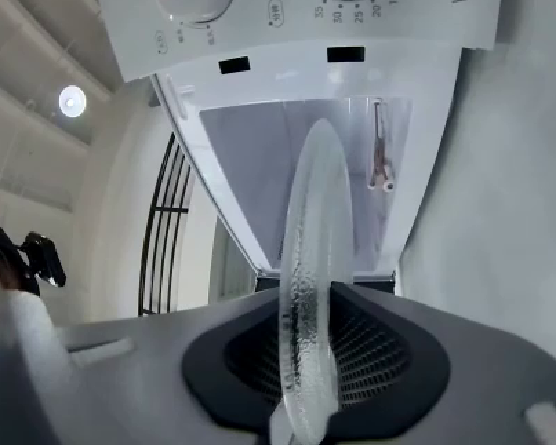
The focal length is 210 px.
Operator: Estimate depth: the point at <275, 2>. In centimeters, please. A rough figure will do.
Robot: roughly 7 cm
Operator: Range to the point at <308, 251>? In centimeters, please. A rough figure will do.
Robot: roughly 10 cm
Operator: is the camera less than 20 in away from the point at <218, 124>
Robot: yes
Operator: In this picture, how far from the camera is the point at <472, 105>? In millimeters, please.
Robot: roughly 98 mm
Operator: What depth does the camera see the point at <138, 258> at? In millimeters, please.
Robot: roughly 3165 mm
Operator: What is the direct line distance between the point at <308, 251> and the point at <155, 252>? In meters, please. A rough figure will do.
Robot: roughly 3.57 m
